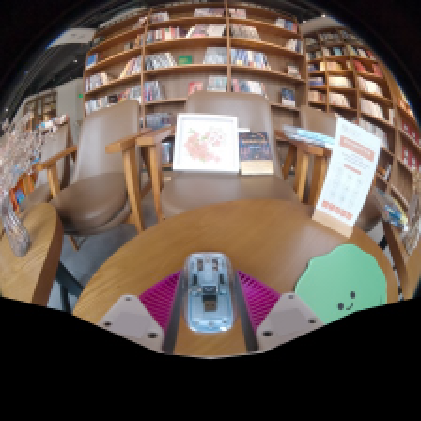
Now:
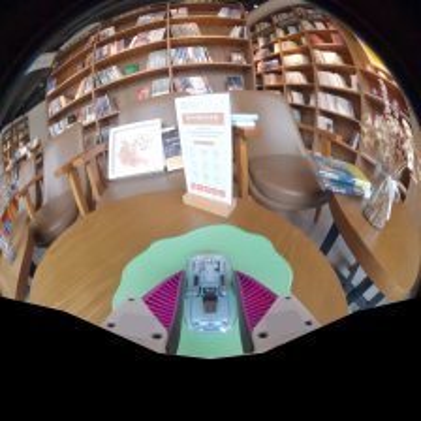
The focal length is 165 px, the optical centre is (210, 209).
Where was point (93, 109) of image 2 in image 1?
[139, 93]
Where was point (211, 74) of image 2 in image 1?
[266, 81]
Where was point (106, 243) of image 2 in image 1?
[245, 258]
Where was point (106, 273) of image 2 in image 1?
hidden
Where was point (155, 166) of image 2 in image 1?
[228, 166]
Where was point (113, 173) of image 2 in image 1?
[178, 164]
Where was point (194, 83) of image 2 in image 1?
[252, 88]
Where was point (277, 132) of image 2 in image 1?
hidden
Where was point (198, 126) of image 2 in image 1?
[352, 153]
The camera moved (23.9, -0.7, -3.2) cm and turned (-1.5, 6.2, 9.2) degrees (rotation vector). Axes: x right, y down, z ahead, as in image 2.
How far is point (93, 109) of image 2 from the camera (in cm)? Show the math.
Same point in image 1: (139, 93)
Lens distortion: too large to triangulate
Depth by eye ≈ 121.2 cm
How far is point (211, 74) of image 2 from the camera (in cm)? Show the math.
Same point in image 1: (266, 81)
Lens distortion: too large to triangulate
Depth by eye ≈ 143.9 cm
